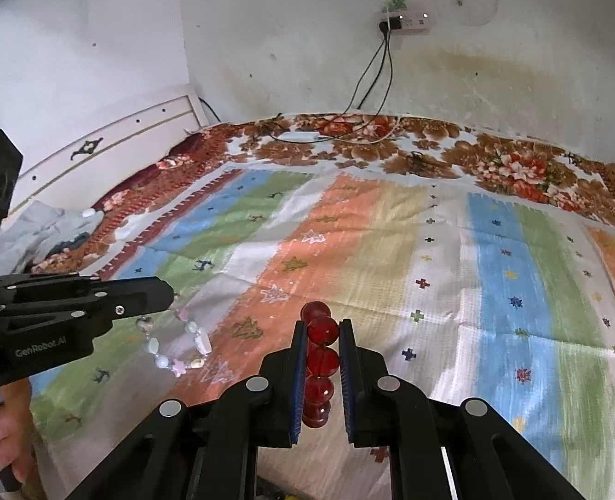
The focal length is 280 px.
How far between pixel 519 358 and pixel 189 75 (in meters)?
1.549

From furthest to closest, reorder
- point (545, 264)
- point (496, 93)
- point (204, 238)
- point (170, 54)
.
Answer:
point (170, 54) → point (496, 93) → point (204, 238) → point (545, 264)

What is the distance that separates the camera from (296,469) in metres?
0.193

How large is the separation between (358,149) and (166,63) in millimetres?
992

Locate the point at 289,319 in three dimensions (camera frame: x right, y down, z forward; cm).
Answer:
(-2.3, 8.5, 34.3)

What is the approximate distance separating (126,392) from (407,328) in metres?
0.346

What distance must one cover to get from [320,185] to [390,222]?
21.0 cm

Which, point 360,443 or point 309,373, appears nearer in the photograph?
point 360,443

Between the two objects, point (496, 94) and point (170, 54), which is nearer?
point (496, 94)

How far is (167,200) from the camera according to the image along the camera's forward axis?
27.34 inches

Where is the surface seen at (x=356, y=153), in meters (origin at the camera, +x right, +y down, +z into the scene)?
(0.142, -0.288, 0.801)

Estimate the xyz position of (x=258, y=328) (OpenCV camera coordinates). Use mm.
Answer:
(-61, 95, 336)

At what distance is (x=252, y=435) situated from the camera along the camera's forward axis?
0.191ft

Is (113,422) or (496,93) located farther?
(496,93)

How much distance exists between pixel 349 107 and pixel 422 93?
0.276 m

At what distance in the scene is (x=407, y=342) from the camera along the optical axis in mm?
291

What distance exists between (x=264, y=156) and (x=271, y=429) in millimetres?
910

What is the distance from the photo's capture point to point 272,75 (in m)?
0.992

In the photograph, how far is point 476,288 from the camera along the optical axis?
13.22 inches

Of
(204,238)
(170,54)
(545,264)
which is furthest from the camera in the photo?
(170,54)

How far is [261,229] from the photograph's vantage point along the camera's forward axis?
52.2 cm

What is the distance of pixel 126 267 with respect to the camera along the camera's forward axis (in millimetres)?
470

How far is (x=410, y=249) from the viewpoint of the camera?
1.397 ft
